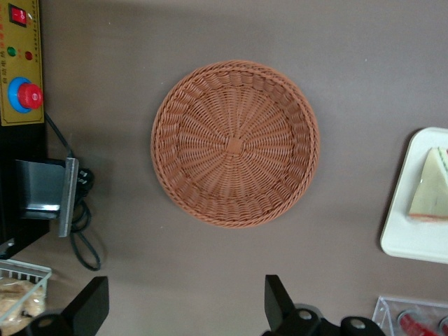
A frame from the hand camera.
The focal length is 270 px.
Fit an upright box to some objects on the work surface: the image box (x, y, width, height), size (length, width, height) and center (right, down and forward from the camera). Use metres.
- round wicker basket: [151, 61, 168, 166]; [0.284, 0.283, 0.057]; [0.017, -0.037, 0.500] m

